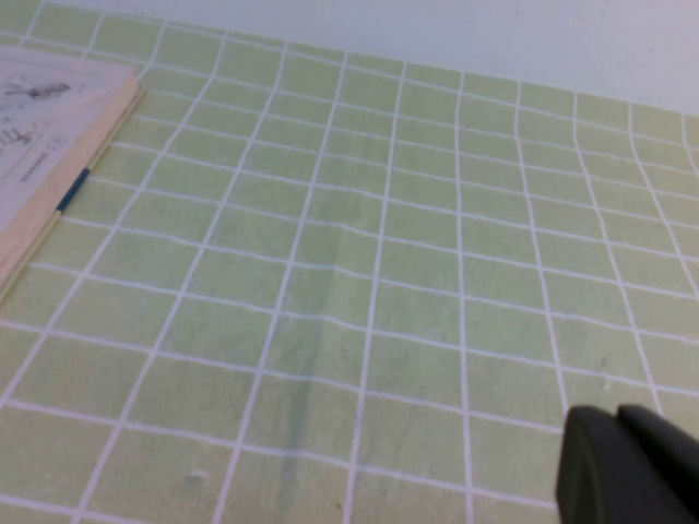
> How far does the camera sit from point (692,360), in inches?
~13.6 inches.
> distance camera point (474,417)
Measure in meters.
~0.295 meters.
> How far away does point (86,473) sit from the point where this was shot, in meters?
~0.246 meters.
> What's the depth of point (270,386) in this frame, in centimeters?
~28.9 centimeters.
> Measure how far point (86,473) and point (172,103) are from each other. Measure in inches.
~11.2 inches.
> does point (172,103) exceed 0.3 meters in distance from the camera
Yep.
